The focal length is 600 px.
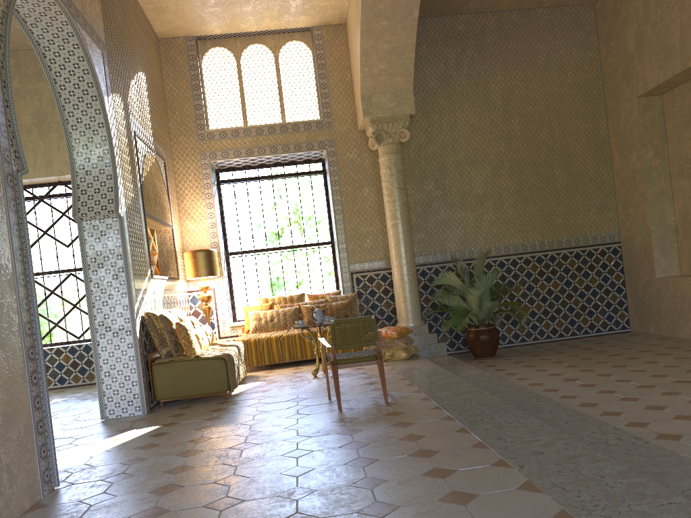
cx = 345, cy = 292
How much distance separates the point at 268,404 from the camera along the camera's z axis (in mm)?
9028

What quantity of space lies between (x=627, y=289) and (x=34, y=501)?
14.0 meters

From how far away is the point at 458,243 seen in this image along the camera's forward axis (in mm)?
14797

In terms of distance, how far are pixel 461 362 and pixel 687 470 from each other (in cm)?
725

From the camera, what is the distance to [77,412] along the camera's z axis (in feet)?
33.8

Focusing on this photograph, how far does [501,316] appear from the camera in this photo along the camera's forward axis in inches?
586

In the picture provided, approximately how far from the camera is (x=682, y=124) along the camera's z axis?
13218mm

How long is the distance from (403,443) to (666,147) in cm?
1146

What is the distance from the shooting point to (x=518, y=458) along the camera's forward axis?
515cm

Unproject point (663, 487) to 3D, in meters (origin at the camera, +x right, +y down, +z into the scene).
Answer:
(2.23, 1.37, 4.19)

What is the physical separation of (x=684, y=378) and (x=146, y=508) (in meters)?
8.04

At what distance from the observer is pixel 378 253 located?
1464cm

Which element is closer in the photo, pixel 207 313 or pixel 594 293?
pixel 207 313

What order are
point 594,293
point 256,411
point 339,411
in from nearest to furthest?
point 339,411
point 256,411
point 594,293

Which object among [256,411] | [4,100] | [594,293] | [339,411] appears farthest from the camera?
[594,293]

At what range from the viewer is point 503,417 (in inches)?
262

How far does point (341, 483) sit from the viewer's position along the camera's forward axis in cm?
503

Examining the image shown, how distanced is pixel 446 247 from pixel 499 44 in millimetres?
5222

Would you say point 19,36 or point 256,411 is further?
point 19,36

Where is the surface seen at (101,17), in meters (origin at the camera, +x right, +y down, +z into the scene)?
(-3.88, -4.38, 9.51)

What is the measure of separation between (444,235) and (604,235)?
13.5 feet

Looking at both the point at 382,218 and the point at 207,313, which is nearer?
the point at 207,313

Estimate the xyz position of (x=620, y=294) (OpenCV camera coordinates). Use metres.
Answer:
(6.96, 0.05, 15.13)
